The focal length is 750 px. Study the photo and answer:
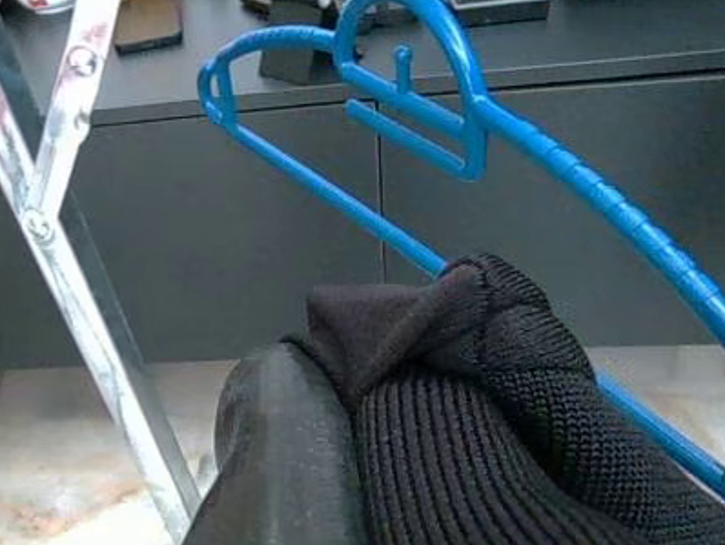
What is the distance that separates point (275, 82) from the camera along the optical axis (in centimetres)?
68.4

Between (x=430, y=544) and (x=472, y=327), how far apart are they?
0.023m

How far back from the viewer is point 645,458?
73 millimetres

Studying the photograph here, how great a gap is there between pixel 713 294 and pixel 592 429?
11.0 cm

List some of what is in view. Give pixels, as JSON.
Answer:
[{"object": "blue hanger", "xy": [582, 179]}]

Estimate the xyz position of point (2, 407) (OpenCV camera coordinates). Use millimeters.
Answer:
(-586, 218, 1126)

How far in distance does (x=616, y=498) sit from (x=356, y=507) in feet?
0.082

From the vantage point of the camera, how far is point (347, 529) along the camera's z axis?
0.208 ft

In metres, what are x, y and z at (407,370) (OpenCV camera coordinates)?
(0.004, 0.010, 0.076)

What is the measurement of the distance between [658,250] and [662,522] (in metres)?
0.112

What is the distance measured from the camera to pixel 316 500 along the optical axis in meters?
0.065

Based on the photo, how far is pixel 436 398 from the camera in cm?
7.1

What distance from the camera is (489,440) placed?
6.8cm

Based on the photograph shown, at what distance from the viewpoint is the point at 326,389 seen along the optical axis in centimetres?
8.1

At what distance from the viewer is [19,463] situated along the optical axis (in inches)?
40.88
